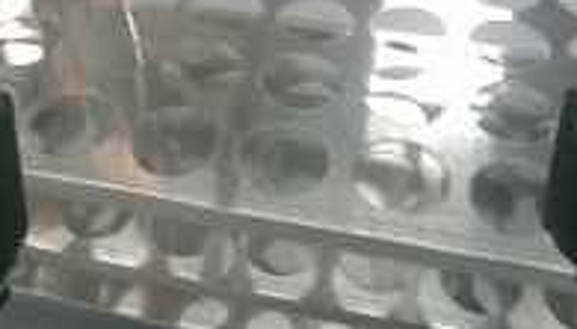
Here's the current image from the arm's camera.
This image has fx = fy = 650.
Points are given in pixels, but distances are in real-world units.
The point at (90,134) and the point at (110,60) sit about 2.2 cm from each other.
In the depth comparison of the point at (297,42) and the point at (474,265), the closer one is the point at (474,265).
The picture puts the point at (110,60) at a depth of 14.8 cm.
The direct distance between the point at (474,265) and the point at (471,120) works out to 3.5 cm.
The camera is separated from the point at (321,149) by 13.6 cm.
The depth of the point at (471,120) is 14.4 cm.
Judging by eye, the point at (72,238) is 15.3 cm from the camera.
